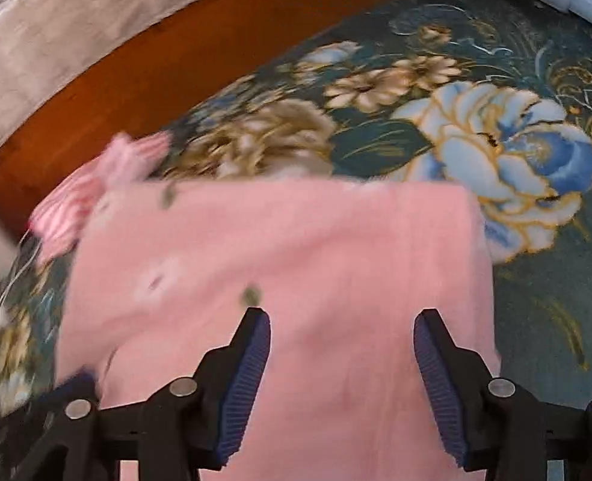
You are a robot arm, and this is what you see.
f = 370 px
camera range to pixel column 269, row 165:
13.7 inches
measured depth of pixel column 127, row 83:
16.5 inches
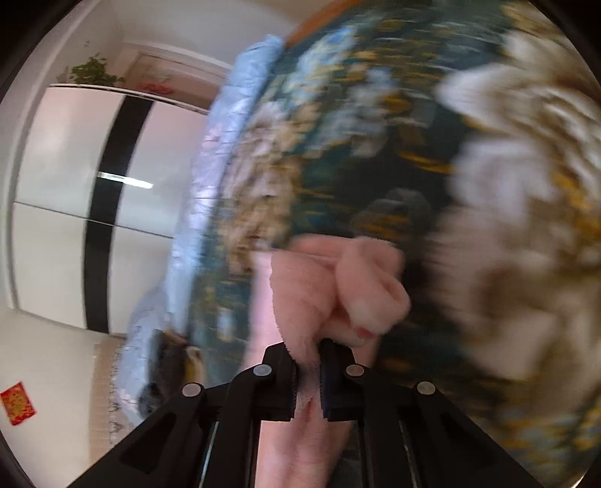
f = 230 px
camera range to pixel column 472, row 264:
3.9 inches
measured depth of pixel column 121, row 282:
58.9 inches
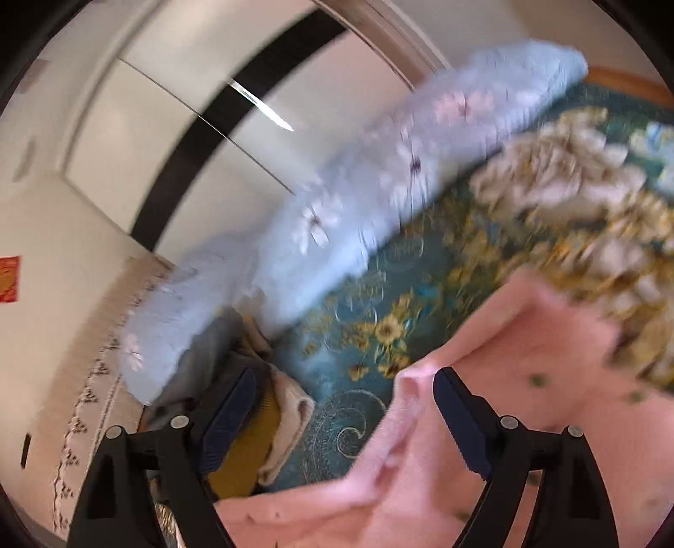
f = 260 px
camera range to pixel column 247, row 154:
52.8 inches
measured depth of pixel column 325, row 129:
51.9 inches
